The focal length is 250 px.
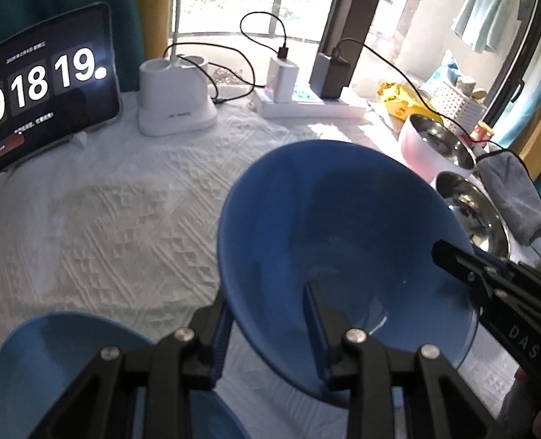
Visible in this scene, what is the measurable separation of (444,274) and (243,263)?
0.14 metres

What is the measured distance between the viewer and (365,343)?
71mm

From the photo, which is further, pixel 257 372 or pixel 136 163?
pixel 136 163

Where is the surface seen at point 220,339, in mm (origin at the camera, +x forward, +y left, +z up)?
(81, 18, -43)

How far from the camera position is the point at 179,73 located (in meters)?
0.25

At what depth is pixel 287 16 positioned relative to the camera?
1.44 meters

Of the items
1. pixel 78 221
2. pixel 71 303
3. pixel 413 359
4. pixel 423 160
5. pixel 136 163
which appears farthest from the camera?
pixel 423 160

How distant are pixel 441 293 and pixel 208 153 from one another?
0.830 ft

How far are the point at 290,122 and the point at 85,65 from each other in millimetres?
290

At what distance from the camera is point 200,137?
0.901 feet

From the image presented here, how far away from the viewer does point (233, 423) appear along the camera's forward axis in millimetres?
86

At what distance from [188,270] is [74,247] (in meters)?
0.11

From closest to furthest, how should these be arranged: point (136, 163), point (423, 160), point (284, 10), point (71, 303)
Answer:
point (71, 303), point (136, 163), point (423, 160), point (284, 10)

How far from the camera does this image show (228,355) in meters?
0.15

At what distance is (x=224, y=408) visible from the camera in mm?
89

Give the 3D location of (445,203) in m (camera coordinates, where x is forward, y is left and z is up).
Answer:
(0.154, -0.131, 0.013)

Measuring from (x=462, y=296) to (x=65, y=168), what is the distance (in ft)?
1.25

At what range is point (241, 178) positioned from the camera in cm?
12.9

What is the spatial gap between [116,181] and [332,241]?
21.1cm

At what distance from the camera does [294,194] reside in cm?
17.0

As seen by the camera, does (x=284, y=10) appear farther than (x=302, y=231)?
Yes

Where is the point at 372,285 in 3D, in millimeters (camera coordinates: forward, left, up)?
(179, -79, -51)

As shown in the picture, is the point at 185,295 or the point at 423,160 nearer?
the point at 185,295
